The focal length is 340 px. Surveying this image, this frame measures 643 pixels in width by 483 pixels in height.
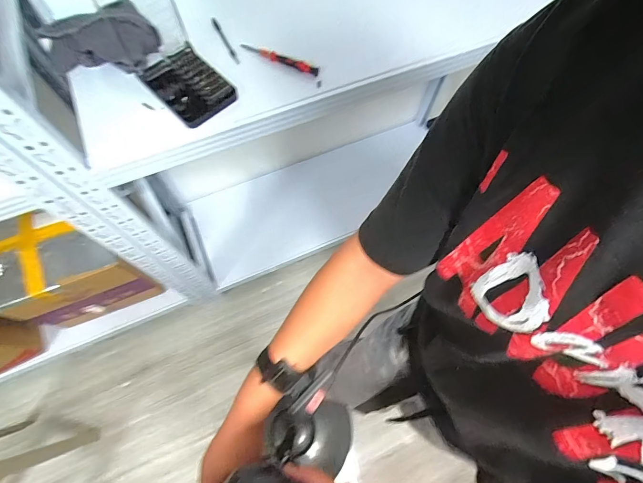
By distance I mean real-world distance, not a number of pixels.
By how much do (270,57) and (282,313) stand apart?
0.95 m

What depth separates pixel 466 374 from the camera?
0.36 meters

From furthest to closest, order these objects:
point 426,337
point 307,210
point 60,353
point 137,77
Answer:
point 307,210 → point 60,353 → point 137,77 → point 426,337

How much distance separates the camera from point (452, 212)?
0.926 ft

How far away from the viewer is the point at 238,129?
1.922 ft

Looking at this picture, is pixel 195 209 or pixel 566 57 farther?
pixel 195 209

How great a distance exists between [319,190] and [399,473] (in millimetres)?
1125

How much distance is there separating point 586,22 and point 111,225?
0.76 metres

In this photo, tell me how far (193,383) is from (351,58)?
129.8 cm

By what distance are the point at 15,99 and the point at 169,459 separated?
119.7 centimetres

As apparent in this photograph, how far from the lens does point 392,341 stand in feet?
1.90

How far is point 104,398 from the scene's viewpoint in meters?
1.20

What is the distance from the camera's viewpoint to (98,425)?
118.4cm

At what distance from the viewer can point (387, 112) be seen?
4.576ft

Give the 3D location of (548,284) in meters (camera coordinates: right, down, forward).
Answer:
(0.147, 0.028, 0.219)

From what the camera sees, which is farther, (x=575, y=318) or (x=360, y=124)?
(x=360, y=124)

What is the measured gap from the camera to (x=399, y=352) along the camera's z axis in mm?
556

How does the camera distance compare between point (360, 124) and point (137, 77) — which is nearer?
point (137, 77)

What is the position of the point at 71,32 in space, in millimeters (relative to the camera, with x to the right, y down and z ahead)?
(-436, -364, 589)

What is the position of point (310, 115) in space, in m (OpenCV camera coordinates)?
(-0.021, -0.238, 0.637)

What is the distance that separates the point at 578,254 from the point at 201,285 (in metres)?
1.11

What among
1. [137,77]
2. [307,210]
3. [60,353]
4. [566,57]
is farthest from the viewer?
[307,210]

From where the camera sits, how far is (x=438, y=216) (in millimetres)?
296
